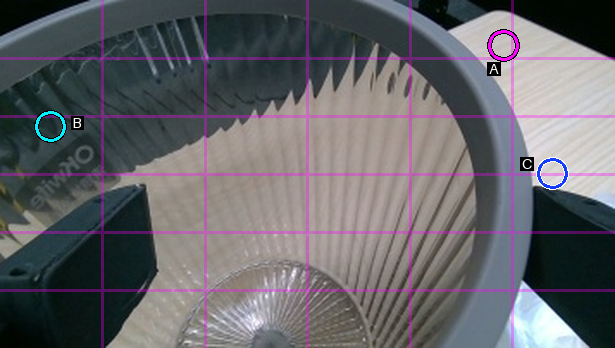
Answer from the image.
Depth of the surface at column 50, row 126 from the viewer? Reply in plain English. As far as I can tell, the surface at column 50, row 126 is 18.0cm from the camera.
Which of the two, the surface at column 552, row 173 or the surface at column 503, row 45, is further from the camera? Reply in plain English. Comparing the surface at column 503, row 45 and the surface at column 552, row 173, the more distant object is the surface at column 503, row 45.
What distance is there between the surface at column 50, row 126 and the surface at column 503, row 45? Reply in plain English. The straight-line distance between the surface at column 50, row 126 and the surface at column 503, row 45 is 60.0cm.
